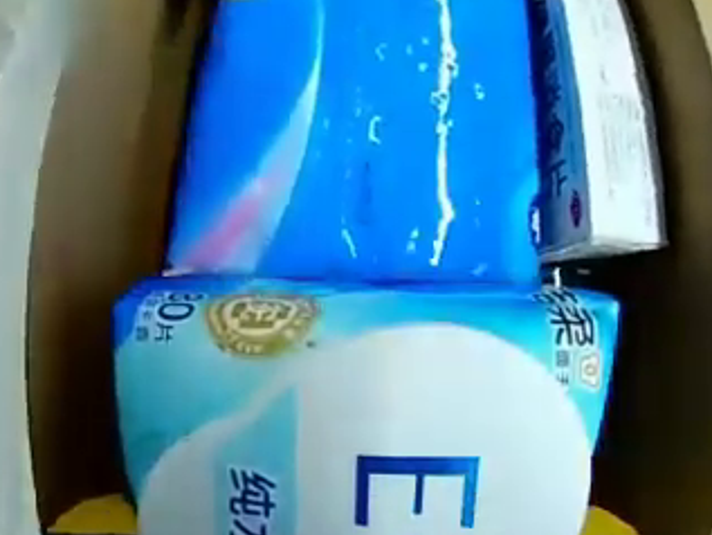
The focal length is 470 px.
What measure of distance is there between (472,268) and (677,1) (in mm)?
107

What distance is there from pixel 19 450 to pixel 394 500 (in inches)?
6.65

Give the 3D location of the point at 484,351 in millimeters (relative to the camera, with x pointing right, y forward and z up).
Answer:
(18, 64, -12)

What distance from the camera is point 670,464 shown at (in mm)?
103

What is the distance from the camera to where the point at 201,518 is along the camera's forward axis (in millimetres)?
62

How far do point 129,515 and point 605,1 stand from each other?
189 millimetres

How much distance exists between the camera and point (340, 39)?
0.373 feet

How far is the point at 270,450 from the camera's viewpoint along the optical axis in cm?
6.3

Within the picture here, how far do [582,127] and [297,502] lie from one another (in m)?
0.11

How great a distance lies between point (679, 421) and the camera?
4.05 inches

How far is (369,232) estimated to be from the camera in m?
0.11

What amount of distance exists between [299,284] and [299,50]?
0.06m

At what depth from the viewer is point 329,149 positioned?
11.0 cm

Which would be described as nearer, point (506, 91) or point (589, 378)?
point (589, 378)

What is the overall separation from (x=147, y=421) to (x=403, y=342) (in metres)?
0.05

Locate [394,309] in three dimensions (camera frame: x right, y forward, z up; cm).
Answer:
(0.6, 7.6, -0.7)

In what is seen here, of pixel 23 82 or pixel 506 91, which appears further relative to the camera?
pixel 23 82

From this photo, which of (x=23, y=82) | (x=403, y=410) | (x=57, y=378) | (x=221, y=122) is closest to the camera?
(x=403, y=410)

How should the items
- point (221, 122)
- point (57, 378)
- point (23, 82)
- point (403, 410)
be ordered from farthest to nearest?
point (23, 82) → point (221, 122) → point (57, 378) → point (403, 410)

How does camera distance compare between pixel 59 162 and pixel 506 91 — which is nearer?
pixel 59 162

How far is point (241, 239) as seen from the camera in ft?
0.35

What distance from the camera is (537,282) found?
0.12 m

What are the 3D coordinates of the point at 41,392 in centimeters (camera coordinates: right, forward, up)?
(-6.3, 7.8, -2.5)
